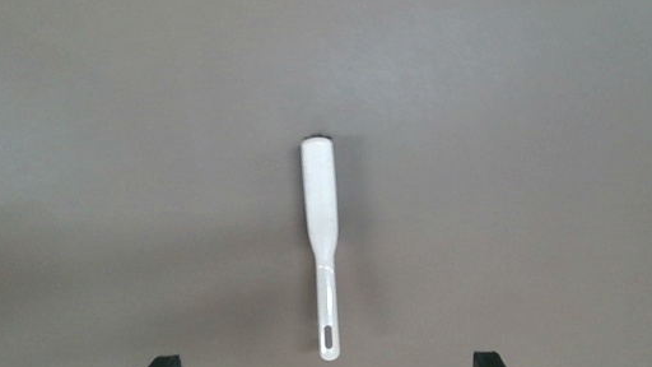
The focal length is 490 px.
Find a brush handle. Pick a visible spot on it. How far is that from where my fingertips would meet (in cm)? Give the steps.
Where the fingertips would meet: at (328, 362), depth ≈ 16.4 cm
Brush handle: at (325, 273), depth ≈ 63.0 cm
Ahead = object depth - fingertip depth = 63.0 - 16.4 = 46.6 cm
Right of the fingertips ≈ -3.5 cm
Down from the fingertips ≈ 5.6 cm
Straight-line distance = √(ahead² + right² + down²) = √(46.6² + (-3.5)² + 5.6²) = 47.1 cm
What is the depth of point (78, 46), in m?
0.631
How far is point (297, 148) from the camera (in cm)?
66.1
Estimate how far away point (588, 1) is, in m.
0.660
